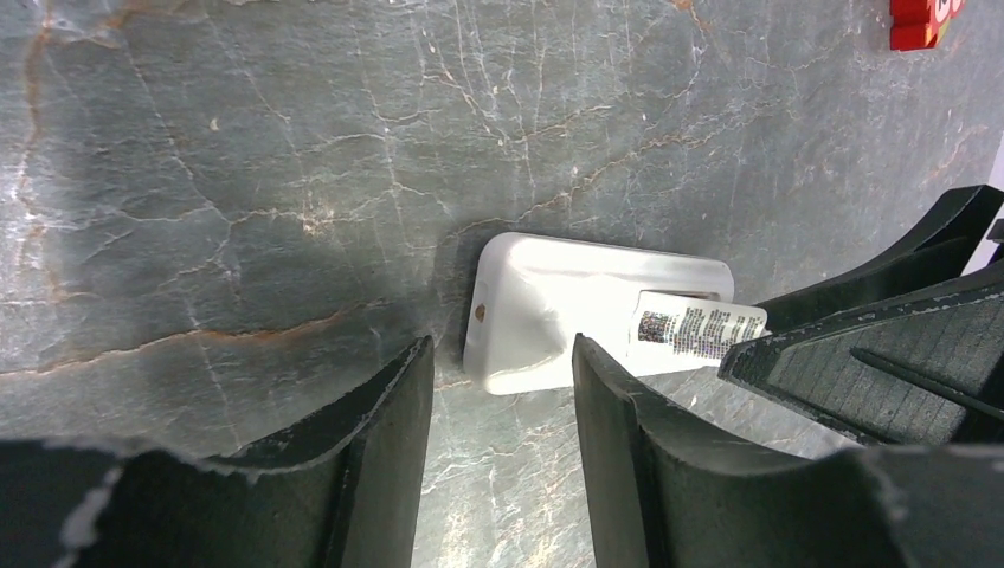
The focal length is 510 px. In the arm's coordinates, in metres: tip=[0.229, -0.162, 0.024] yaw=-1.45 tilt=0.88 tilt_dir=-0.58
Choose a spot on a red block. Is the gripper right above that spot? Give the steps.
Red block: pixel (918, 30)
Spot straight below the gripper: (502, 351)
Gap right in the picture: about 0.312 m
Gap up in the picture: about 0.130 m
Picture right, in the arm's axes = (cos(yaw), sin(yaw)) = (cos(-1.45), sin(-1.45)) = (0.121, -0.993)
Picture up, in the arm's axes = (-sin(yaw), cos(yaw)) = (0.993, 0.121)
Move = gap right * picture right + gap up * picture up = 0.312 * (0.121, -0.993) + 0.130 * (0.993, 0.121) = (0.167, -0.294) m
Goal = tip + move = (0.229, -0.162) + (0.167, -0.294) = (0.396, -0.456) m
Length of the move = sqrt(0.167^2 + (-0.294)^2) = 0.338 m
Lined up (within 0.02 m)? 0.338 >= 0.02, so no
